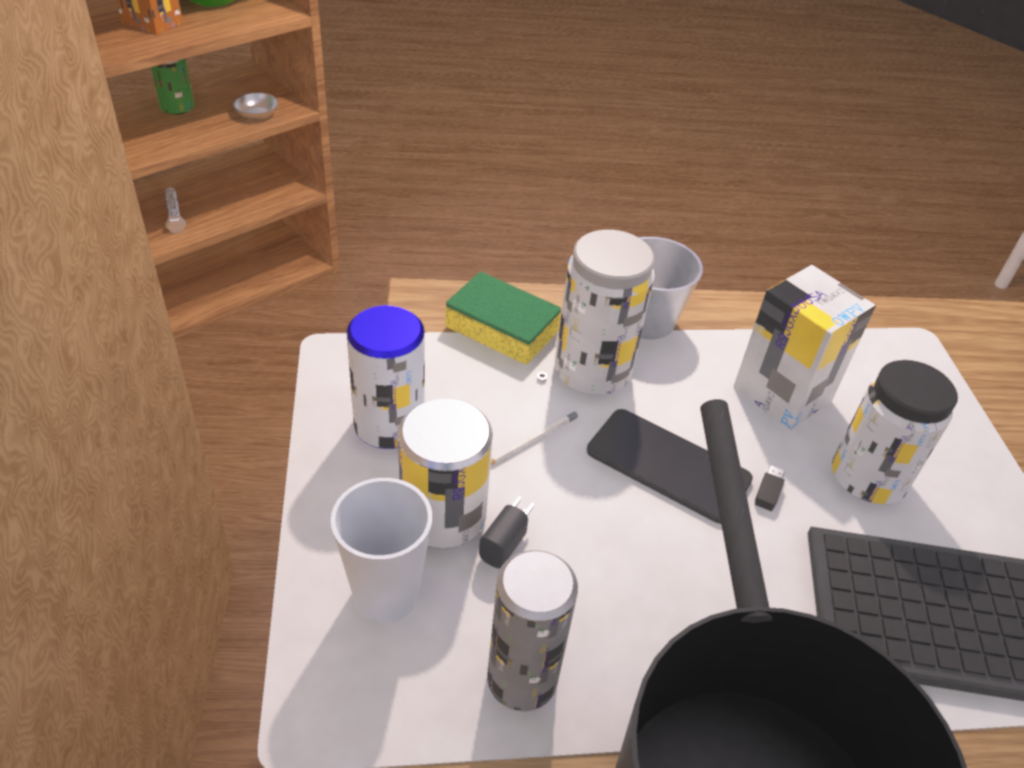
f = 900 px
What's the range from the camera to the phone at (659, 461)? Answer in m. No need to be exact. about 0.83 metres
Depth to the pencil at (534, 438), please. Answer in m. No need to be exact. about 0.84 metres
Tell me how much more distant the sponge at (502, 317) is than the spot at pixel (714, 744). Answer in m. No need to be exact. about 0.27 metres
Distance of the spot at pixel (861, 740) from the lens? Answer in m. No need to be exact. about 0.63 metres
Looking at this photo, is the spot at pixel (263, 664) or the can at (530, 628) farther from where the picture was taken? the spot at pixel (263, 664)
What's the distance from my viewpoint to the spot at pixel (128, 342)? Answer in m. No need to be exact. about 0.92 metres
